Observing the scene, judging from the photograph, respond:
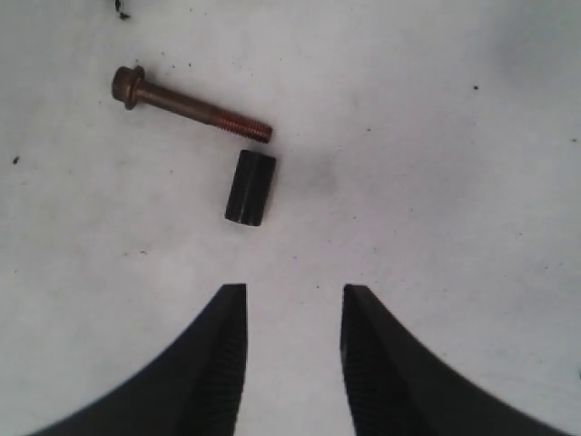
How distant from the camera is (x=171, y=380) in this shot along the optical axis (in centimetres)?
7.3

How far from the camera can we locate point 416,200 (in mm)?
274

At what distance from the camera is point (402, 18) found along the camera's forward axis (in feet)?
0.968

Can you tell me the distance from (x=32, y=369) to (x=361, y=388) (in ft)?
0.762

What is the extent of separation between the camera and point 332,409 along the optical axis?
0.832 feet

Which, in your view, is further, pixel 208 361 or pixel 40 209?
pixel 40 209

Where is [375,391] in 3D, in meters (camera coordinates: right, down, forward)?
(0.016, 0.036, 0.083)

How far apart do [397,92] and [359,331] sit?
0.719 ft

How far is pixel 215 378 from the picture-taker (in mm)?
78

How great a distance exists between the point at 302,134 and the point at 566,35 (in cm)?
18.2

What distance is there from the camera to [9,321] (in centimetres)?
25.8

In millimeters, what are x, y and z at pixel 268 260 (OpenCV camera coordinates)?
(-14, 37, 266)

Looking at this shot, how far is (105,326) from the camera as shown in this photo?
25.8 cm

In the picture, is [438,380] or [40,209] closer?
[438,380]

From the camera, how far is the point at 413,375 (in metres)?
0.075

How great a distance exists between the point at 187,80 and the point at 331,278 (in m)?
0.149
